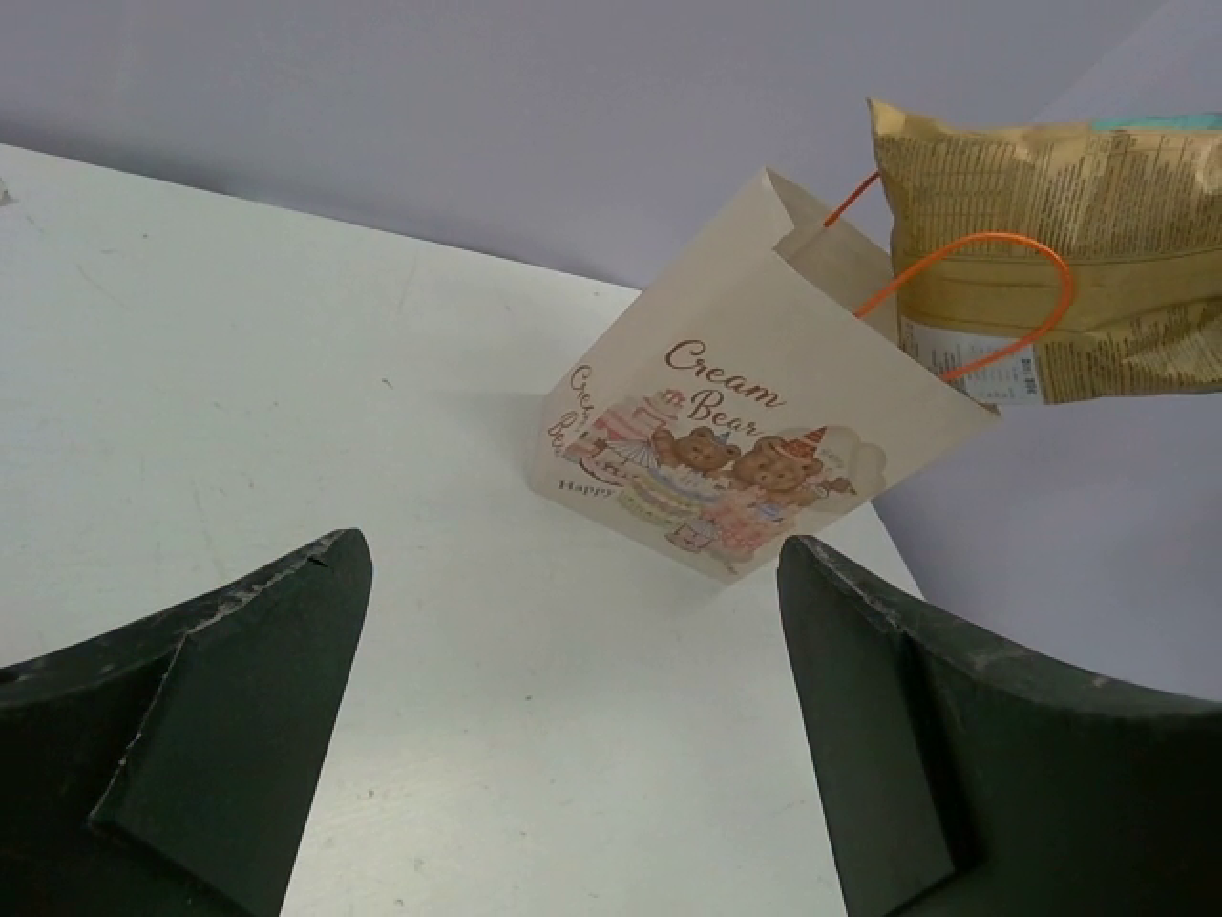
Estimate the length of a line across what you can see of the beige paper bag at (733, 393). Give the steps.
Physical size ≈ 22.6 cm
Opposite edges: (638, 298), (848, 509)
Size in the image = √((848 − 638)² + (509 − 298)²) = 298 px
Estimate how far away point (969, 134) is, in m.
0.417
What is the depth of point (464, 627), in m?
0.493
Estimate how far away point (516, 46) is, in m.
0.566
